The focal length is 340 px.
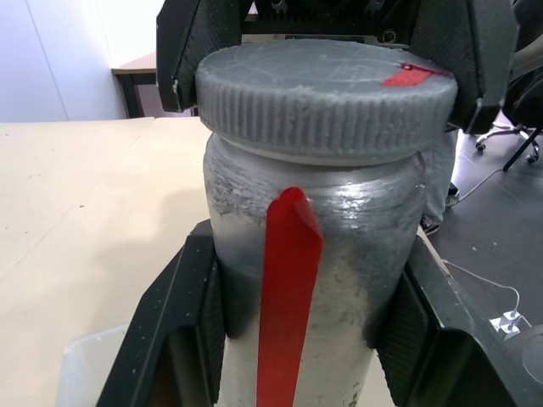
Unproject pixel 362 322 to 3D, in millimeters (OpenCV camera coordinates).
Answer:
(18, 24, 67)

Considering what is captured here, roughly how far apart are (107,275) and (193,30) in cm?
27.2

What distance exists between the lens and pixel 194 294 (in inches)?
2.43

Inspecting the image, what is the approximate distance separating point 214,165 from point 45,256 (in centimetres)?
32.2

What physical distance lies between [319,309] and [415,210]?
25mm

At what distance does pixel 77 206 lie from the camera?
38.7 cm

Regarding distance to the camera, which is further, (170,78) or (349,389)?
(349,389)

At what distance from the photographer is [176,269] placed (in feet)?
0.222

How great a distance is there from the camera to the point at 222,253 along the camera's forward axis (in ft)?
0.221

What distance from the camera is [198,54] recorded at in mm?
67

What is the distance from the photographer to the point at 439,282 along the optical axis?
6.5cm

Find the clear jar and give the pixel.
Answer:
(339, 255)

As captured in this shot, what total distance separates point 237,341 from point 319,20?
101mm

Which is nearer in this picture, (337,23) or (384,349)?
(384,349)

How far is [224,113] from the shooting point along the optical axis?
5.6 centimetres

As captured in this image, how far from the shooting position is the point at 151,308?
6.1cm

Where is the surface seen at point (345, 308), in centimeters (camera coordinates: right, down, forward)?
(1.4, 2.0, 6.3)

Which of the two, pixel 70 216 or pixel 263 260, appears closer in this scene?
pixel 263 260
